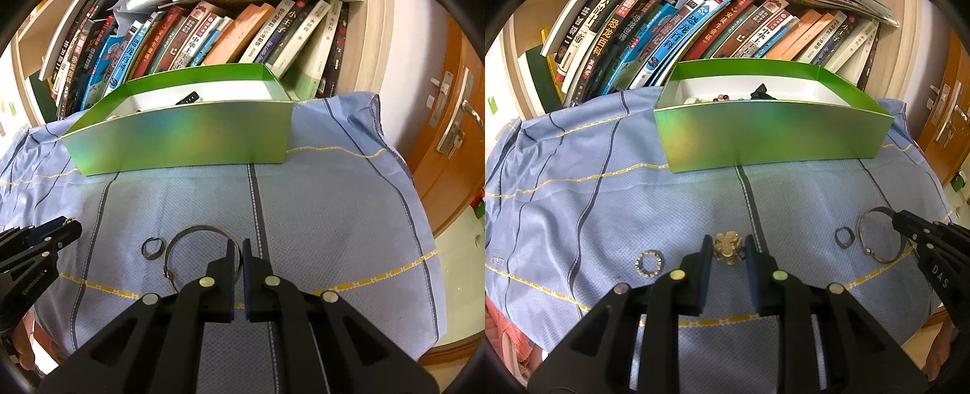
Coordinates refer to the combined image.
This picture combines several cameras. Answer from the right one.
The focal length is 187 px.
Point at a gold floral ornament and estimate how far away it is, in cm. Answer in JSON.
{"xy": [728, 247], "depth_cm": 12.2}
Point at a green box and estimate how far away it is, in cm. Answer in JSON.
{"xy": [773, 133], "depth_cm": 16.4}
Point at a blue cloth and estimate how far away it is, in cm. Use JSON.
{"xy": [576, 188], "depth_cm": 17.8}
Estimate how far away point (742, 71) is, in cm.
28.2
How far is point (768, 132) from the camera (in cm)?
16.1
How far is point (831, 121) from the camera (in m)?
0.16
